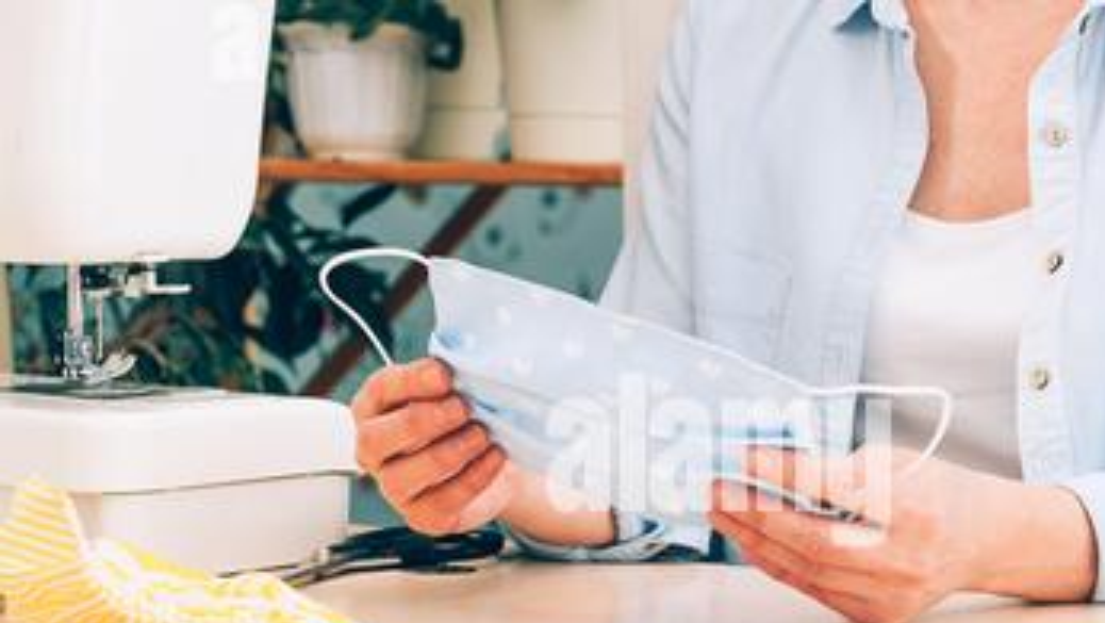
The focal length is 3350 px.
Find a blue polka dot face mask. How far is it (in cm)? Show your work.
Location: (621, 397)
Endpoints: (320, 282), (921, 461)
Size in pixels = √((921 - 320)² + (461 - 282)²) = 627 px
Actual size ≈ 27.7 cm
Depth = focal length · actual size / size in pixels = 3350 · 27.7 / 627 = 148.0 cm
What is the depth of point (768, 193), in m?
1.920
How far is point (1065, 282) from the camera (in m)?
1.801
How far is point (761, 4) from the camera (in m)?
1.942
